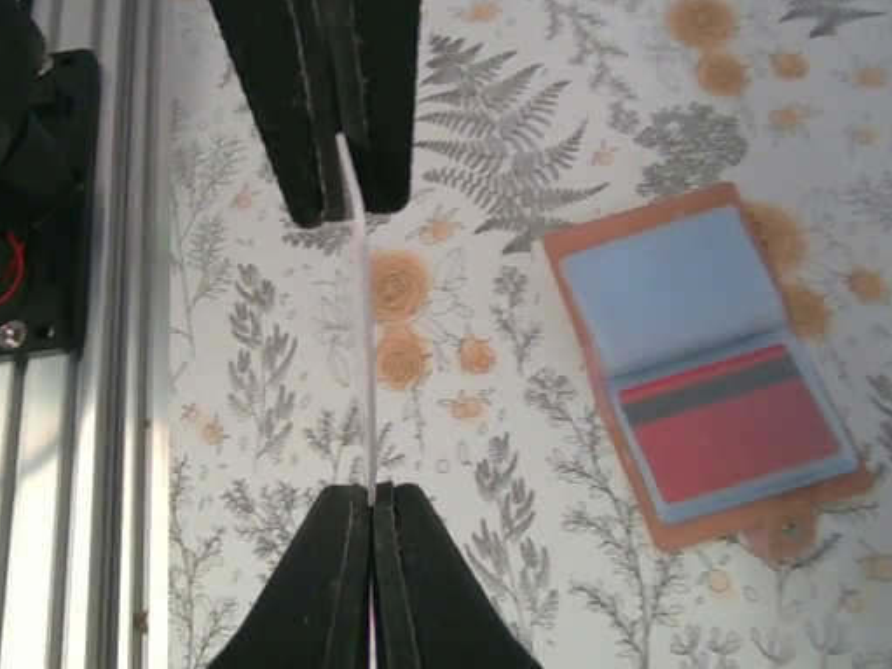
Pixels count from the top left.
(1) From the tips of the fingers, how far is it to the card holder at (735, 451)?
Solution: 0.297 metres
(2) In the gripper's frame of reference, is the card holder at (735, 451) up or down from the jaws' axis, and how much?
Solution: down: 0.152 metres
